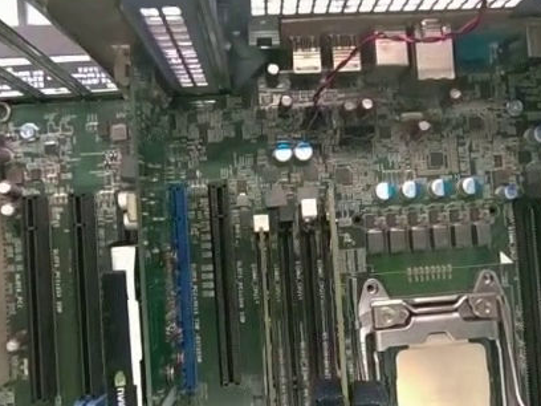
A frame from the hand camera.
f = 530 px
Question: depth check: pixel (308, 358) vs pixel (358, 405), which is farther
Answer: Pixel (308, 358).

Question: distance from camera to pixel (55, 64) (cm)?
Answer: About 20.2 cm.

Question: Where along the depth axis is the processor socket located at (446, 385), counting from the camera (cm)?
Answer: About 23.4 cm.

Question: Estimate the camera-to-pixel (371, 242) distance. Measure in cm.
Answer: About 24.0 cm.

